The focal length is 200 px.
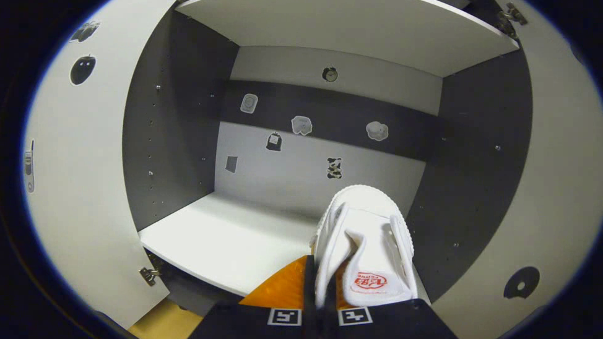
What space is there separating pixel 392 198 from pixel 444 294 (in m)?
0.28

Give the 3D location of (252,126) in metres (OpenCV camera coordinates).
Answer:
(-0.116, -0.113, 0.442)

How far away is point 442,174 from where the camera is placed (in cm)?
29.8

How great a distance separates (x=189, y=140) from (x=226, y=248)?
25.1cm

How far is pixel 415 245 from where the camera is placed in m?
0.32

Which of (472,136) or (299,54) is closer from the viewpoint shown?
(472,136)

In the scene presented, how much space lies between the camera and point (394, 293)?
0.08 meters

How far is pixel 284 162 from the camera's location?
0.45 metres

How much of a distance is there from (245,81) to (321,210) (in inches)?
15.51

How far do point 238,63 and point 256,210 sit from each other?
0.41 m

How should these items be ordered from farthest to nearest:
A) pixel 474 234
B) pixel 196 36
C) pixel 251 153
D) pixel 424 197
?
pixel 251 153, pixel 424 197, pixel 196 36, pixel 474 234

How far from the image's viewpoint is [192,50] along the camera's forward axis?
0.26 metres

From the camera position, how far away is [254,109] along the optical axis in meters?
0.43

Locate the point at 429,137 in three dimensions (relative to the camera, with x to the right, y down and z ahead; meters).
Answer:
(0.279, -0.080, 0.361)

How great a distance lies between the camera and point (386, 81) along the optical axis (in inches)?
14.10

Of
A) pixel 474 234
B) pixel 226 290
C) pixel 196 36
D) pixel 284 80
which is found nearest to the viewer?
pixel 474 234

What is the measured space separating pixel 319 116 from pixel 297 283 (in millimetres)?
372

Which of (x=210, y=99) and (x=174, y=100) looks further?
(x=210, y=99)

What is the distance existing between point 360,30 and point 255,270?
18.44 inches

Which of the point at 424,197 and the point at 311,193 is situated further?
the point at 311,193

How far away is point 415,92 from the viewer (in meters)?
0.35

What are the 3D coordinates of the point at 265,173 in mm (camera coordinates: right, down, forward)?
(-86, 11, 463)

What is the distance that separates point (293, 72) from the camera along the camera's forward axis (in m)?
0.39
